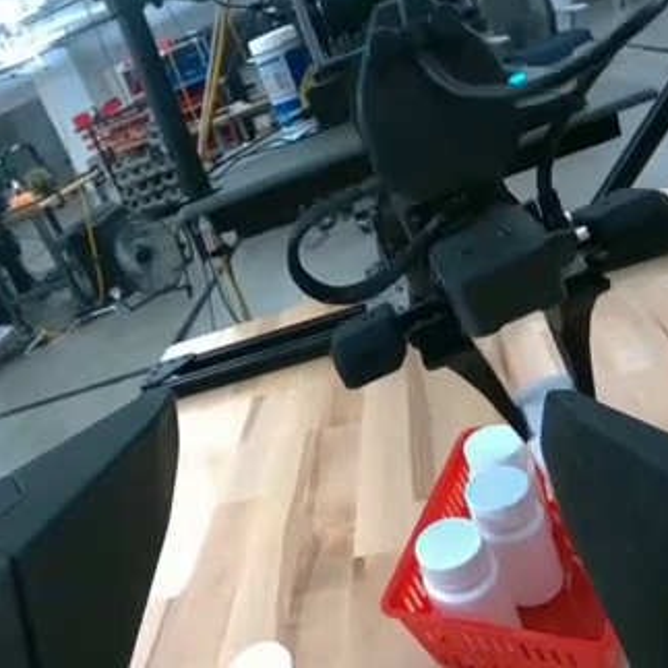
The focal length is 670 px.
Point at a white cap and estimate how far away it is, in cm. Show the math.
Location: (453, 557)
Opposite edges: (435, 521), (468, 586)
Apparent span = sqrt((468 - 435)^2 + (586 - 521)^2) = 73 px
Real span ≈ 3.6 cm
Depth = focal length * real span / apparent span = 670 * 3.6 / 73 = 33.0 cm
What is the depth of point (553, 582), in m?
0.37
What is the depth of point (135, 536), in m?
0.09
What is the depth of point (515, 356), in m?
0.61
